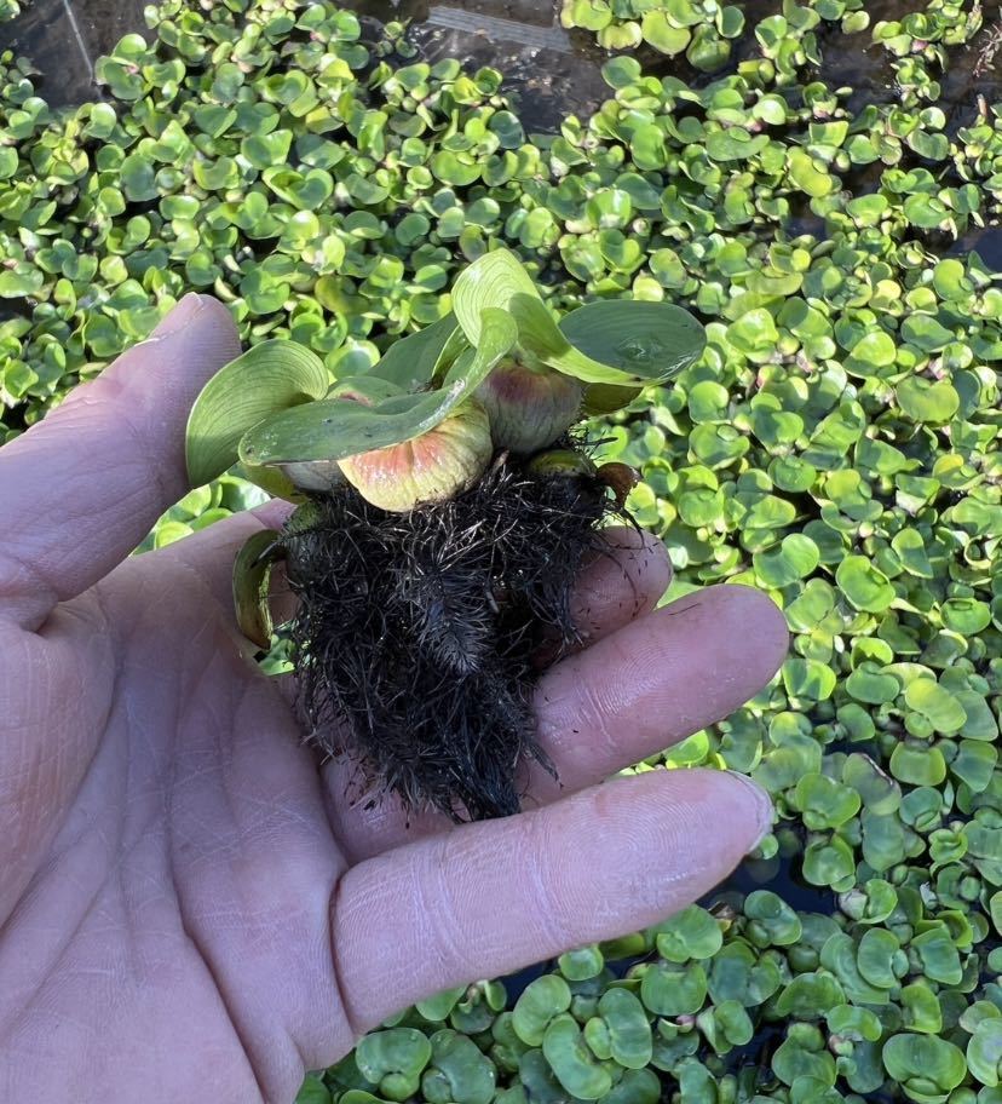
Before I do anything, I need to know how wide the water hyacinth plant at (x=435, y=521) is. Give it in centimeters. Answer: about 7.3cm
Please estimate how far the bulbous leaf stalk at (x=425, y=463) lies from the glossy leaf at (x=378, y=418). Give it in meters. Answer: about 0.011m
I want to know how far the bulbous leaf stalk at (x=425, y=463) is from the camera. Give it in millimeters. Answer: about 211mm
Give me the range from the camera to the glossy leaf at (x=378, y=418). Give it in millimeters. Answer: about 203mm
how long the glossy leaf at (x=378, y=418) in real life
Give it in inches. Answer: about 1.5in
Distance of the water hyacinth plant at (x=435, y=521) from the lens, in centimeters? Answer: about 21.6cm
